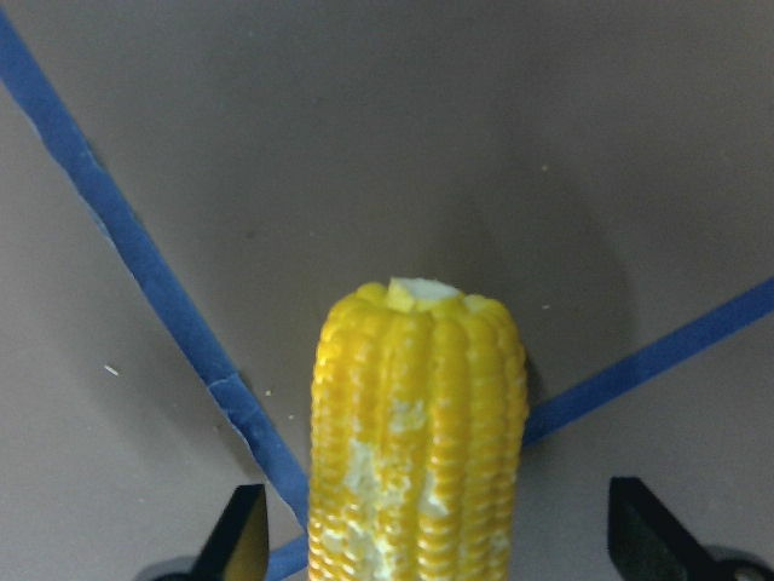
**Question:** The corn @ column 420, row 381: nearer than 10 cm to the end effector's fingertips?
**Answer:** Yes

